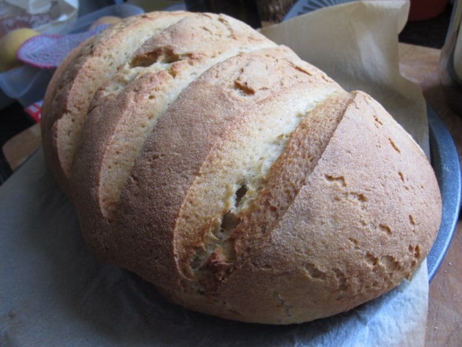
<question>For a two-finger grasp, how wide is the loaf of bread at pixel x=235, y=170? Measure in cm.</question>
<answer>16.7 cm</answer>
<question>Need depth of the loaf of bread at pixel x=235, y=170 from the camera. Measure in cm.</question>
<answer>35.6 cm</answer>
